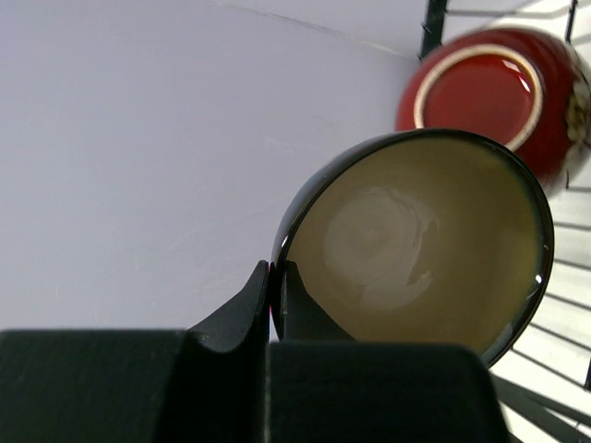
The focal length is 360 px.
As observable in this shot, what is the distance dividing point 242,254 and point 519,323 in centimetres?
35.5

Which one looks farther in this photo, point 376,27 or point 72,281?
point 376,27

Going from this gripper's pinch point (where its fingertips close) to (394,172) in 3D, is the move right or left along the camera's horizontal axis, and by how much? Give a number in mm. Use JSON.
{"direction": "right", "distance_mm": 51}

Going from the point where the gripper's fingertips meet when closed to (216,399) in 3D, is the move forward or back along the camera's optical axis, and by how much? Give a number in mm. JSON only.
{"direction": "back", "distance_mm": 100}

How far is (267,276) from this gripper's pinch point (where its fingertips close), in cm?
2.6

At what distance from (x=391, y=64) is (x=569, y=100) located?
385 millimetres

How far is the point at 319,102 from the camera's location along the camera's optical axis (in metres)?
0.489

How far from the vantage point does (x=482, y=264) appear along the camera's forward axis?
17.7 centimetres

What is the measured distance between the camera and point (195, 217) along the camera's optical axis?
453mm

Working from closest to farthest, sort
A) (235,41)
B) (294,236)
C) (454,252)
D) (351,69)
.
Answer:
(294,236) → (454,252) → (235,41) → (351,69)

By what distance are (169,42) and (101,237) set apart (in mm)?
243

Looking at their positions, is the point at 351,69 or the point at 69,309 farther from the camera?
the point at 351,69

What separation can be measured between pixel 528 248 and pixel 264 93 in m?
0.378

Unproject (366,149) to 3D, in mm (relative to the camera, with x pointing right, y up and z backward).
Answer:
(28, 29, -141)

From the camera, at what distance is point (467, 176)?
0.529 feet

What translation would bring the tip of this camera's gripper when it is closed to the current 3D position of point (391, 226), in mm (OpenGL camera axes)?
(53, 16, -25)

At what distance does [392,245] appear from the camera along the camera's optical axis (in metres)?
0.178

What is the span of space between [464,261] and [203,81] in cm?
37.8

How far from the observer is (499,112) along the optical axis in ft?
0.598

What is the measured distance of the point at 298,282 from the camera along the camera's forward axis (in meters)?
0.117

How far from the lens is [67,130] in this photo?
1.310 feet

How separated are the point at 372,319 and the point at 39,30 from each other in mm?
449

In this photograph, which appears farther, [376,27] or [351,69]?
[351,69]

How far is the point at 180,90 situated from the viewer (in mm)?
433

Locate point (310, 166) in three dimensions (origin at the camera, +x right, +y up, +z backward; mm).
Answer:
(23, 78, -495)

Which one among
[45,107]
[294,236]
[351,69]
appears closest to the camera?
[294,236]

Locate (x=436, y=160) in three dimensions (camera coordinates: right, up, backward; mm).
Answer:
(62, 28, -157)
